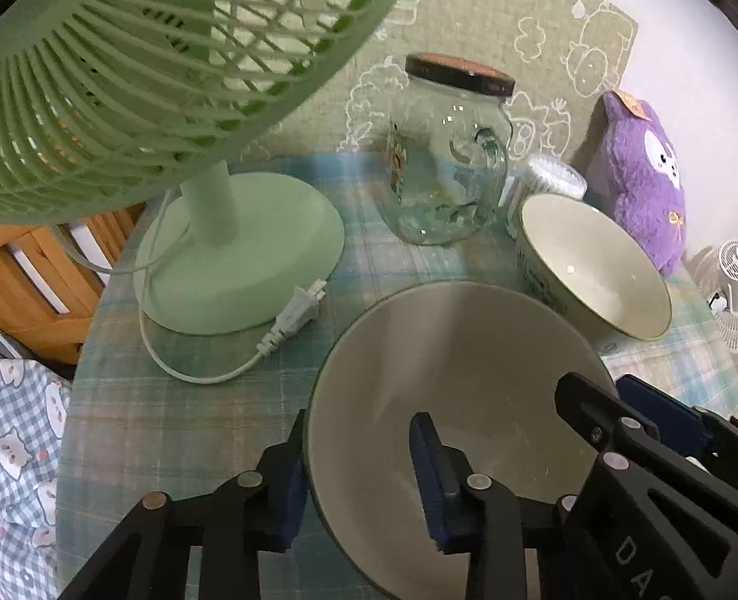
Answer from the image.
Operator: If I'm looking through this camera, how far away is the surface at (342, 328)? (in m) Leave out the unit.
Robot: 0.196
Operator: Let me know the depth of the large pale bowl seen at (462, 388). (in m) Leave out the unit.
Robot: 0.137
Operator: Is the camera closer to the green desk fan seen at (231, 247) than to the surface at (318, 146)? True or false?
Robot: True
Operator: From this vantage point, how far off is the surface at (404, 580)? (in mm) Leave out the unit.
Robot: 65
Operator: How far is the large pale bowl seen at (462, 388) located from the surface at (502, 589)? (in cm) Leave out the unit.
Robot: 10.3
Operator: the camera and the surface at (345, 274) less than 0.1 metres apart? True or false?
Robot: False
